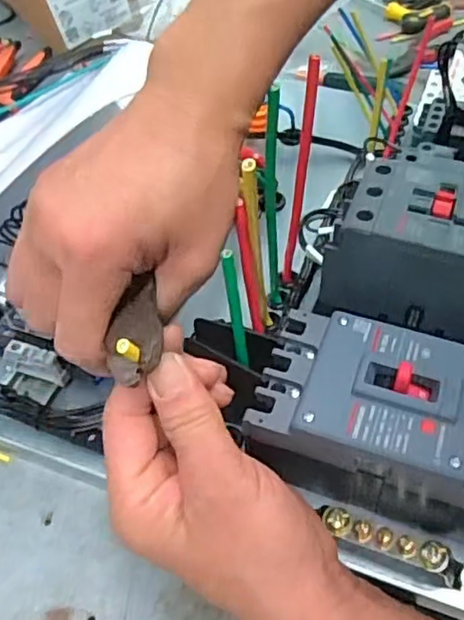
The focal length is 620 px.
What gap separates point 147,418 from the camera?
0.283m

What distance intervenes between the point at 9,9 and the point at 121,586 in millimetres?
668

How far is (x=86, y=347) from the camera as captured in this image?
0.278m

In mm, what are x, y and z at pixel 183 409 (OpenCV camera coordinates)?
(-21, 43, 275)

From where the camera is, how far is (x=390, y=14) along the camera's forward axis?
0.696 metres

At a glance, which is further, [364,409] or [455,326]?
[455,326]

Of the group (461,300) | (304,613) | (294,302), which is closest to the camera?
(304,613)

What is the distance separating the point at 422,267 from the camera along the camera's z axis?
30.7cm

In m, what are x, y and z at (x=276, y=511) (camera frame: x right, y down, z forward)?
(0.019, 0.084, 0.261)

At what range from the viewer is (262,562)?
0.840 ft

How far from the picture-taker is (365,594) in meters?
0.278

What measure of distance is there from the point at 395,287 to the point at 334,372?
59 mm

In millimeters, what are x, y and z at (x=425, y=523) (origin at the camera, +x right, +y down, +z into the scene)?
(99, 108, 313)

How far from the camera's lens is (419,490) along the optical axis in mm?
289

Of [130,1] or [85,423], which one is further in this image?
[130,1]

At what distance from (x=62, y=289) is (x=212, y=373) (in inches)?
3.12

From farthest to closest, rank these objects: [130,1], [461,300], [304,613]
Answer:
[130,1], [461,300], [304,613]

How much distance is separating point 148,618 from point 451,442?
17.2cm

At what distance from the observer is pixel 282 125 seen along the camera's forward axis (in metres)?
0.540

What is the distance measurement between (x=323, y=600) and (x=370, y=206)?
7.31 inches

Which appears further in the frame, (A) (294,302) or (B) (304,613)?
(A) (294,302)

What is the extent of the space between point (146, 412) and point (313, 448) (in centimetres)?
8.2

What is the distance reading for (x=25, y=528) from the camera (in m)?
0.347
